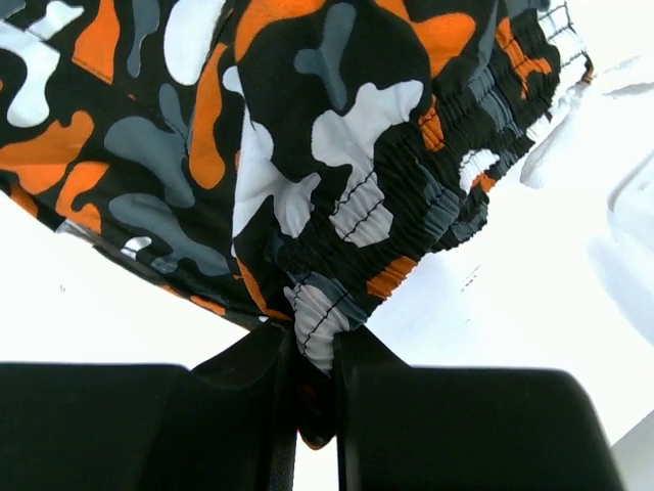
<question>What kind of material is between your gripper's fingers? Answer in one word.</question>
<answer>Fabric</answer>
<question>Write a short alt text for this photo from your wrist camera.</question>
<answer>A gripper pinches a camouflage-patterned garment over a white surface.</answer>
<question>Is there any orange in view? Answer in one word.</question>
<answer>Yes</answer>
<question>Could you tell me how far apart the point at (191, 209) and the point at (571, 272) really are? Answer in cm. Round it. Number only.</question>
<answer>23</answer>
